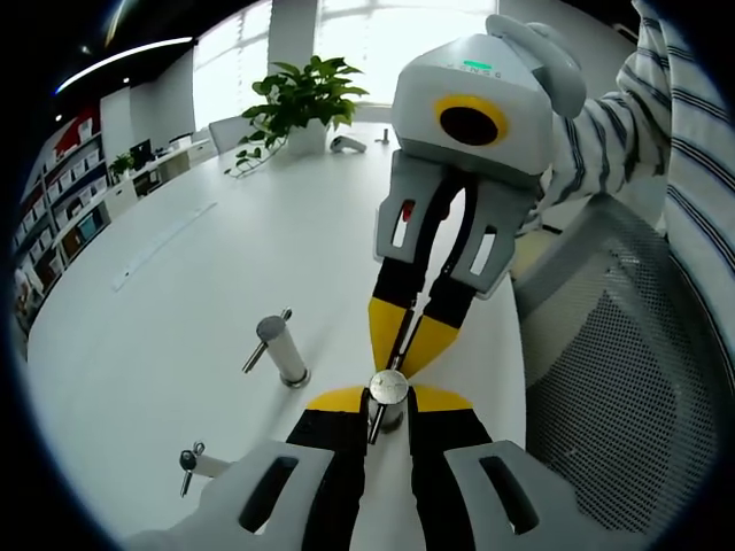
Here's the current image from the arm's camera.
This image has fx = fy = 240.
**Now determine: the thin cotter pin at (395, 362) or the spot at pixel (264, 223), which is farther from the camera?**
It's the spot at pixel (264, 223).

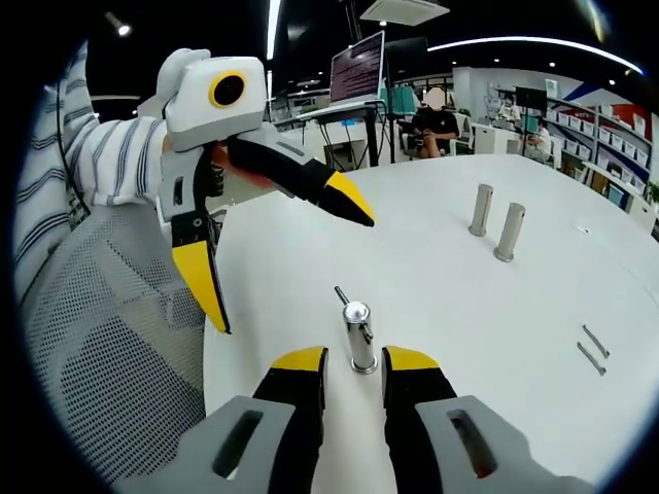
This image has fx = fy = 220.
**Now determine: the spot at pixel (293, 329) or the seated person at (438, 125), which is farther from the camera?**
It's the seated person at (438, 125).

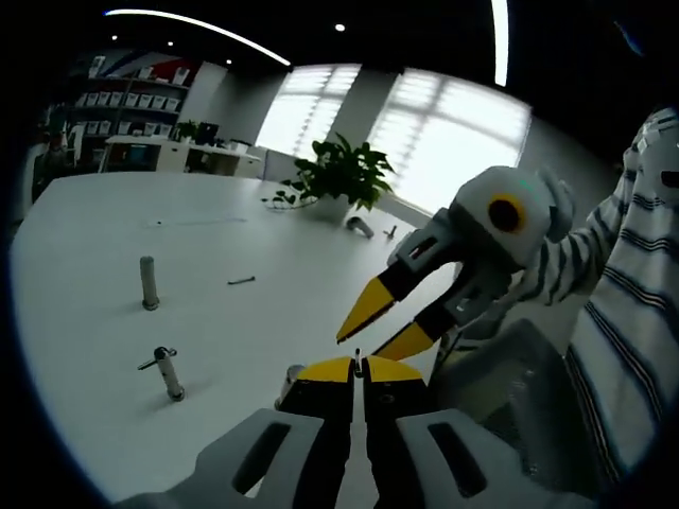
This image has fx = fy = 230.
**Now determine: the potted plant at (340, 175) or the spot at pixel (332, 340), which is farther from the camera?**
It's the potted plant at (340, 175).

